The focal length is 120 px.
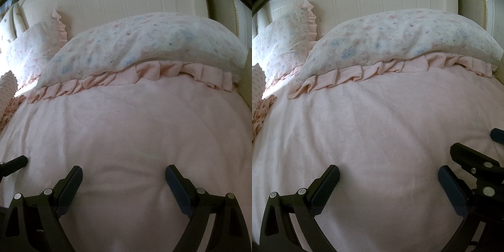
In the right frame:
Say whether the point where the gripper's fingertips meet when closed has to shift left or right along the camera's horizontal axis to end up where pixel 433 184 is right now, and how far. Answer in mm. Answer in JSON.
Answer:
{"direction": "right", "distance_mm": 35}

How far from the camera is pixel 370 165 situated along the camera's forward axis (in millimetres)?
101

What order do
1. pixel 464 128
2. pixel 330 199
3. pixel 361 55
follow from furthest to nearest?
pixel 361 55
pixel 464 128
pixel 330 199

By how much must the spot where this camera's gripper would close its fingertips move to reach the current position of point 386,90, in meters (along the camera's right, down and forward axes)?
(0.002, -0.093, 0.041)

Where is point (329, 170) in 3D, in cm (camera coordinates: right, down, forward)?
(-4.2, 3.6, 8.7)

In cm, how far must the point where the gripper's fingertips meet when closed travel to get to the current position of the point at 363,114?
6.2

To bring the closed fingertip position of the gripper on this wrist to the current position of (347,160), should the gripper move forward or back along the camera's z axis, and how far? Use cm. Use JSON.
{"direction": "back", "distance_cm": 2.3}

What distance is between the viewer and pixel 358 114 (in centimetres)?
14.3

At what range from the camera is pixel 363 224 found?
6.8 cm

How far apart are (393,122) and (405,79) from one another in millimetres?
99

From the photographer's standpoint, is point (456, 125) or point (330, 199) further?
point (456, 125)

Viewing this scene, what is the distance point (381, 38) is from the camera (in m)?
0.193

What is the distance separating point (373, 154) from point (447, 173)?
0.067m

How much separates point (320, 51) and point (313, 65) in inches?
1.29

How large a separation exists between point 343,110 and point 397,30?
0.692 feet

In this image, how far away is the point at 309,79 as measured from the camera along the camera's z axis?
0.194 m

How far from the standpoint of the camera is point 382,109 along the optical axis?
0.470 feet

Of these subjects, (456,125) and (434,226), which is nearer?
(434,226)

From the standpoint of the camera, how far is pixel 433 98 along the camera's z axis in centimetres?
14.9

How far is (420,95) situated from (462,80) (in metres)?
0.113

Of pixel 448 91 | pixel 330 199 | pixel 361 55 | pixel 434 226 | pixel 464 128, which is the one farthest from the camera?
pixel 361 55

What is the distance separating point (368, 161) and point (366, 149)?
0.013 metres

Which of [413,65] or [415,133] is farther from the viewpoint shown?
[413,65]

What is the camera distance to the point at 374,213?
74 mm

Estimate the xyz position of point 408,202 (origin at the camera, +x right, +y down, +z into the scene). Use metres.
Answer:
(0.023, 0.060, 0.076)

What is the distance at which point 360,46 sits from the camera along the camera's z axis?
0.190 metres

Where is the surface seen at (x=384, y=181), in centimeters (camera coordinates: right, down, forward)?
(0.5, 4.6, 9.1)
